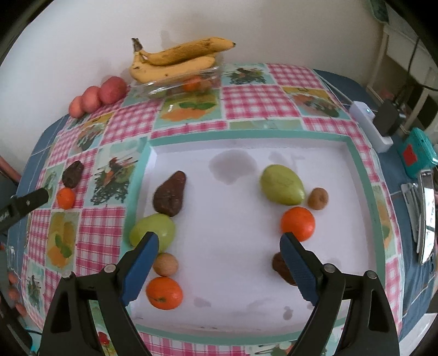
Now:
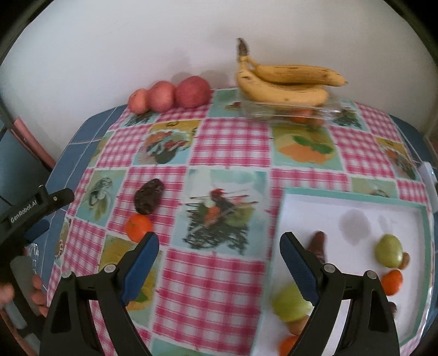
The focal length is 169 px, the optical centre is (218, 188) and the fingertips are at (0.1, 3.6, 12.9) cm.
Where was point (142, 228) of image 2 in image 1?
[66, 197]
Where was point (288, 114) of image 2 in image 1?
[173, 86]
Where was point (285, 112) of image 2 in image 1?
[172, 85]
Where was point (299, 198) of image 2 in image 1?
[168, 150]
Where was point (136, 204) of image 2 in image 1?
[63, 181]
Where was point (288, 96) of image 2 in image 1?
[169, 72]
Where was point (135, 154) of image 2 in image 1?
[70, 148]
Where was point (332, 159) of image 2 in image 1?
[212, 112]
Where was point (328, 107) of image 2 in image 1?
[213, 70]
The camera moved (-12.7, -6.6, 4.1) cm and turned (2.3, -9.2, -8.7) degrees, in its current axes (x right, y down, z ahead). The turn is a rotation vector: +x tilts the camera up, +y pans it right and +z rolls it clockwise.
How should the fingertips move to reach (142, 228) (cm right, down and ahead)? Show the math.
Same point in image 1: (66, 197)
Lens distortion: too large to triangulate
Estimated depth: about 19.2 cm
Right of the camera: about -9.5 cm
Down from the camera: about 5.0 cm
From the fingertips = (right, down, depth) - fingertips = (-9.5, 5.0, 19.2) - (0.1, 3.6, 12.9) = (-9.6, 1.4, 6.3) cm
If I closed now, would that point be between the fingertips? no
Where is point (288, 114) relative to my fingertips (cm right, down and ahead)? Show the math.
Same point in image 1: (173, 86)
Lens distortion: too large to triangulate
Estimated depth: about 23.6 cm
Right of the camera: about 11.3 cm
Down from the camera: about -12.0 cm
From the fingertips = (right, down, depth) - fingertips = (11.3, -12.0, 23.6) - (0.1, 3.6, 12.9) = (11.2, -15.6, 10.7) cm
If I closed now, would that point be between the fingertips? no
